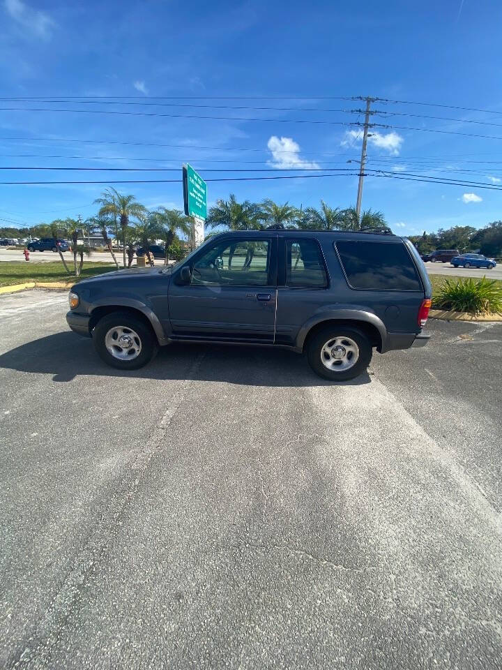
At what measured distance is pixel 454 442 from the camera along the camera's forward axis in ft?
9.58

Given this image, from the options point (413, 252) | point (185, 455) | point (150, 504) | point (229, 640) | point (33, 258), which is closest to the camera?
point (229, 640)

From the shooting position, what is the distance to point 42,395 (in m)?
3.54

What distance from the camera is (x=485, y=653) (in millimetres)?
1401

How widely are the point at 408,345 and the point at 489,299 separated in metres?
5.25

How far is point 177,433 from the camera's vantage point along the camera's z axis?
2906 mm

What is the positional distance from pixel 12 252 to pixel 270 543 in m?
46.2

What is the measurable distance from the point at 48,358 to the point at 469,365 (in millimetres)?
6260

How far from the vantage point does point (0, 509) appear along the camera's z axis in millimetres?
2066

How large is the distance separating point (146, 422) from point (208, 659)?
1995 mm

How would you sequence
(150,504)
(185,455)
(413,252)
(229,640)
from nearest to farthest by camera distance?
(229,640)
(150,504)
(185,455)
(413,252)

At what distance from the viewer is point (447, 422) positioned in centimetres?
324

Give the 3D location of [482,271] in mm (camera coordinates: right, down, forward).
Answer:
(23009, -6332, 31203)

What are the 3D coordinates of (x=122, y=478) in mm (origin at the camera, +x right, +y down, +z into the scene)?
(-966, 1076, 2361)

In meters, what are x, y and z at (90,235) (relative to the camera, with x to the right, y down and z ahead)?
(-7.70, -4.78, 15.13)

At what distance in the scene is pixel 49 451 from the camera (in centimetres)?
263

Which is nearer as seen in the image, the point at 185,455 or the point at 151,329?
the point at 185,455

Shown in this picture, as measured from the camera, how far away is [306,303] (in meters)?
3.82

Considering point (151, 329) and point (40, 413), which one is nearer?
point (40, 413)

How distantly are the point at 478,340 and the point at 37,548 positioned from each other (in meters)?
6.91

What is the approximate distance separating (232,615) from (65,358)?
418 cm

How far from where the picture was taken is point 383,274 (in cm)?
381
